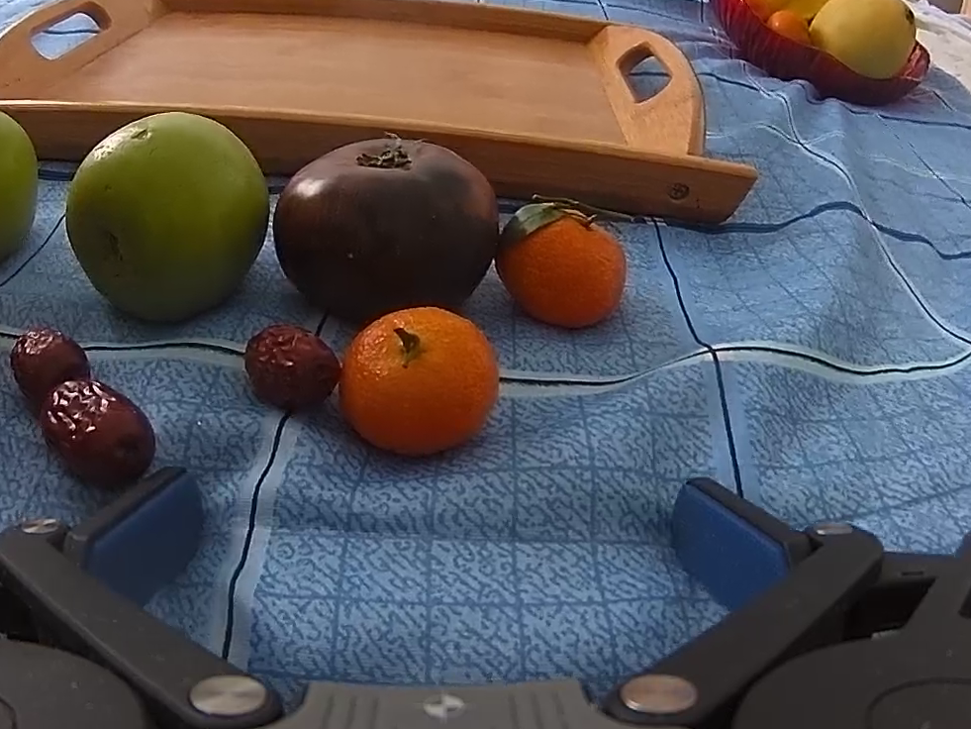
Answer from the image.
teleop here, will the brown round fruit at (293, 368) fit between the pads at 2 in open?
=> yes
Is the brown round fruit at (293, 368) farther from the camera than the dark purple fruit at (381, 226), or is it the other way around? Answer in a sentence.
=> For the brown round fruit at (293, 368) versus the dark purple fruit at (381, 226), the deeper object is the dark purple fruit.
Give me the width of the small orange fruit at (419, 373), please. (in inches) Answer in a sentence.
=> The small orange fruit at (419, 373) is approximately 1.4 in in width.
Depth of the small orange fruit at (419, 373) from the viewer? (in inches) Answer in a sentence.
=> Along the camera's viewing axis, the small orange fruit at (419, 373) is 6.2 in out.
